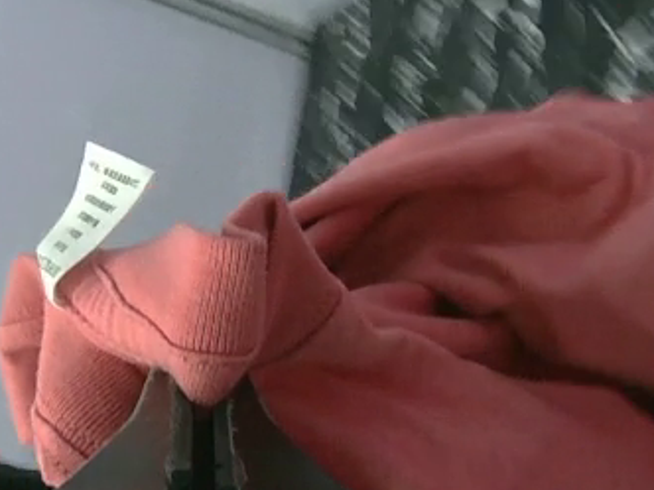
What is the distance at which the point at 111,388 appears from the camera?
13.7 cm

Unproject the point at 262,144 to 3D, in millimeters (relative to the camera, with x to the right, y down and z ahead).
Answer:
(-90, -137, 1064)

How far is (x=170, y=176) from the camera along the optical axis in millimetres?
983

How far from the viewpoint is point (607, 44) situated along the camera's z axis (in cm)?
65.3

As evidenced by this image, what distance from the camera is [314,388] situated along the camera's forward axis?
155 mm

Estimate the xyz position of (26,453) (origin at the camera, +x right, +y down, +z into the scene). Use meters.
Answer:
(-0.354, 0.247, 0.865)

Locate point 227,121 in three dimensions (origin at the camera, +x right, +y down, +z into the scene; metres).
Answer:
(-0.135, -0.166, 1.035)

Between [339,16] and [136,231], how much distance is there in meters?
0.378

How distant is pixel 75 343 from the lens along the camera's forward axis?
0.138 m

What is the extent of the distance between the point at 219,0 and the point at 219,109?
14.1 centimetres

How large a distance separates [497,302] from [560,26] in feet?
1.786

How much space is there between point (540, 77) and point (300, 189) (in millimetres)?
368

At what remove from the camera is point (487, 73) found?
0.759m

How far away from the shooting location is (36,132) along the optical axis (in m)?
0.887

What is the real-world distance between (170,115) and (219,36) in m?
0.135

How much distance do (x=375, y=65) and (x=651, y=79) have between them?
36.8 centimetres

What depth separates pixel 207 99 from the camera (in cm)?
101.9

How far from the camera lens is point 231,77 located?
1043mm
